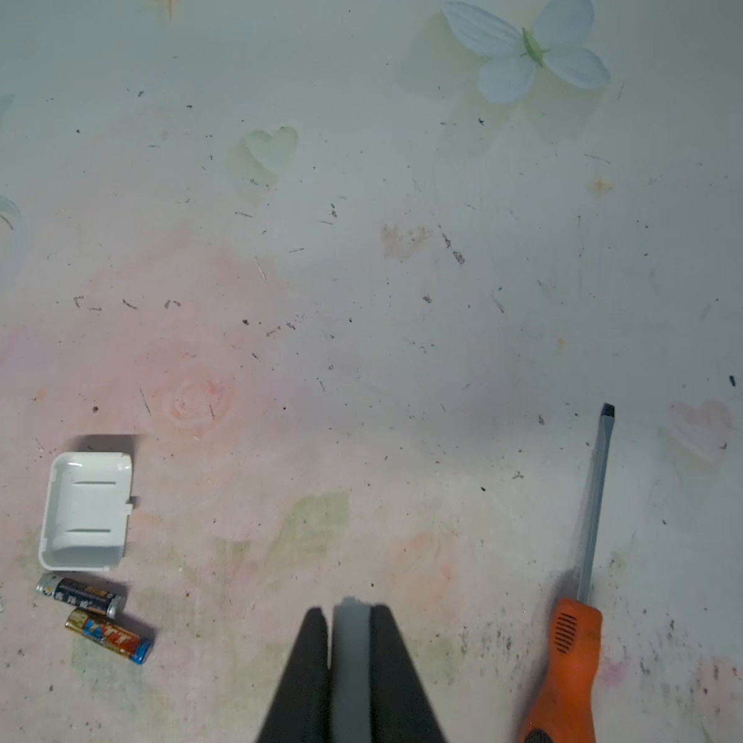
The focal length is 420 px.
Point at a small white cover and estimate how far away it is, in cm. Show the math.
Pixel: (86, 511)
Opposite edges: (45, 505), (128, 518)
Span in pixels = √((128 - 45)² + (518 - 505)²) = 84 px
True span ≈ 4.1 cm
Depth = focal length × true span / span in pixels = 420 × 4.1 / 84 = 20.5 cm
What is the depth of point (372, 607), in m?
0.216
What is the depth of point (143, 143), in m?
0.271
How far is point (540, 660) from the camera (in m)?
0.212
